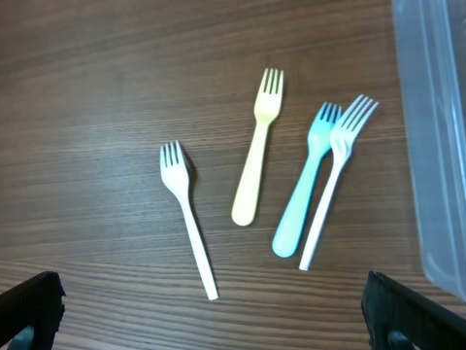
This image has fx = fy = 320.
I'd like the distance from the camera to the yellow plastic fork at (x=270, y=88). The distance from the camera to the yellow plastic fork at (x=270, y=88) is 0.327 meters.
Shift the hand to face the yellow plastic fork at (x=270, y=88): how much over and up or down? Depth aside, aligning with the yellow plastic fork at (x=270, y=88) needs a move of 0.059 meters to the right and 0.009 meters up.
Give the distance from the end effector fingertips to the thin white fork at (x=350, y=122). The gap from the gripper tips to the thin white fork at (x=350, y=122) is around 0.258 meters.
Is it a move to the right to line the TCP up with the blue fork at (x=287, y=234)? yep
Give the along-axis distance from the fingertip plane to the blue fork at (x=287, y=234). Looking down the gripper's axis, the fingertips are behind the blue fork at (x=287, y=234) by 0.174 meters.
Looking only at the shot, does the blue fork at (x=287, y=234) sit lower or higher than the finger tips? In the shot, the blue fork at (x=287, y=234) appears higher than the finger tips.
